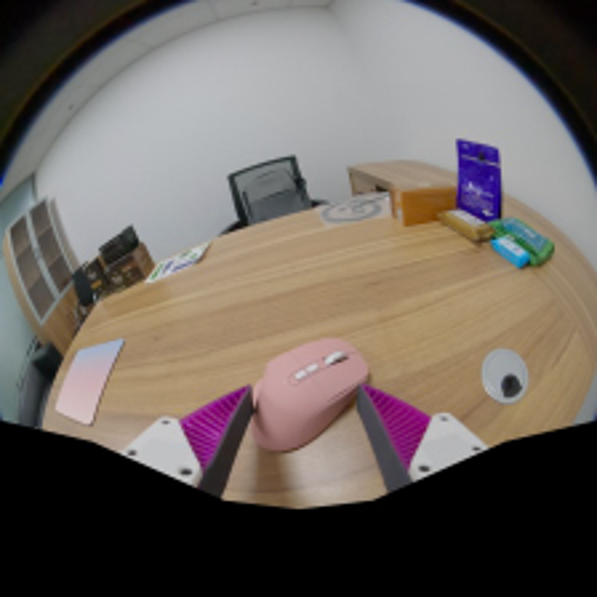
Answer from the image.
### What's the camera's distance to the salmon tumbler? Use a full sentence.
I don't see any salmon tumbler in this image.

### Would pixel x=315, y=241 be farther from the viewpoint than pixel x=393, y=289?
Yes.

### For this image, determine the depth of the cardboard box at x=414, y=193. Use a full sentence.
The range from the camera to the cardboard box at x=414, y=193 is 39.6 centimetres.

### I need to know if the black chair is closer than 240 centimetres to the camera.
Yes.

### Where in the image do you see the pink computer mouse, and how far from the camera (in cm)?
x=302, y=393, 17.3 centimetres

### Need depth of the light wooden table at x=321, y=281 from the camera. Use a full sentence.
The scene depth at the light wooden table at x=321, y=281 is 35.1 centimetres.

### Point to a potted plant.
I can't answer that: there isn't a potted plant in the photo.

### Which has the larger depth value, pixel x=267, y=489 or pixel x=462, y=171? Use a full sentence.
Measured from the camera, the farther of pixel x=267, y=489 and pixel x=462, y=171 is pixel x=462, y=171.

